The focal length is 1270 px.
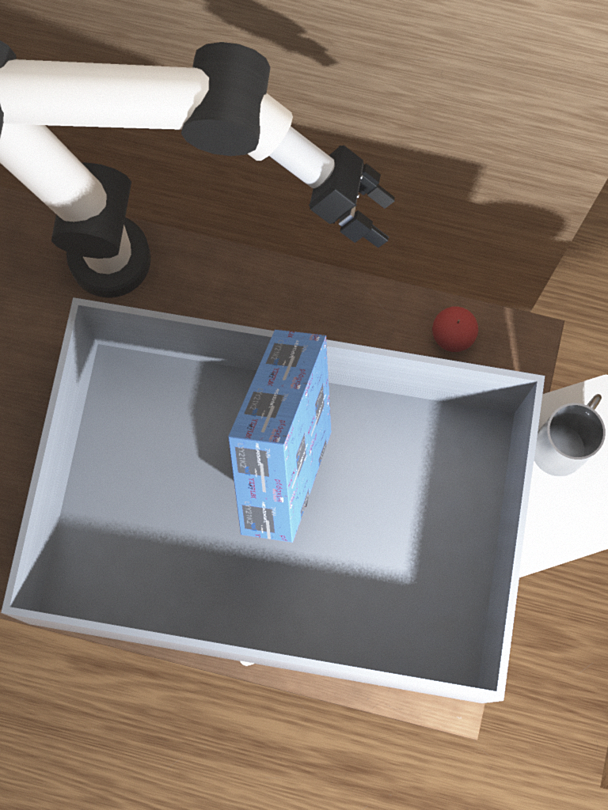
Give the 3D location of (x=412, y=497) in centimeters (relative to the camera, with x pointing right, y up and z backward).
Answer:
(14.7, -12.4, -170.9)

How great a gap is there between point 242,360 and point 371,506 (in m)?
0.263

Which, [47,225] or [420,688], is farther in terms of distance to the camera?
[47,225]

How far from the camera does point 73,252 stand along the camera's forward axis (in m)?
1.642

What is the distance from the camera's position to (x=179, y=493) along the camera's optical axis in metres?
1.707

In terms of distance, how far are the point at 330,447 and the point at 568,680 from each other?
2.749ft

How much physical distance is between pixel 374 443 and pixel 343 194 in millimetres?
403

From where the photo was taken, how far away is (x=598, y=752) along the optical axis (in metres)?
2.255

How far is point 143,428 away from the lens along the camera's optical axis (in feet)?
5.670

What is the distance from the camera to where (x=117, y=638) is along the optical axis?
163.6 centimetres

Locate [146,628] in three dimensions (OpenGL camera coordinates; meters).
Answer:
(-0.207, -0.293, -1.662)

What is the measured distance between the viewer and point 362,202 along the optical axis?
2.054 metres

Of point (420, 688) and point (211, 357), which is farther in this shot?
point (211, 357)

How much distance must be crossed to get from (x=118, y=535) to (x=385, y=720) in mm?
797

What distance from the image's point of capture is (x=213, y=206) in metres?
2.227

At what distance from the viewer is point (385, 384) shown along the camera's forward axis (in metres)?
1.705

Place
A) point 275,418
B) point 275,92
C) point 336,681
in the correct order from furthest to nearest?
1. point 275,92
2. point 336,681
3. point 275,418
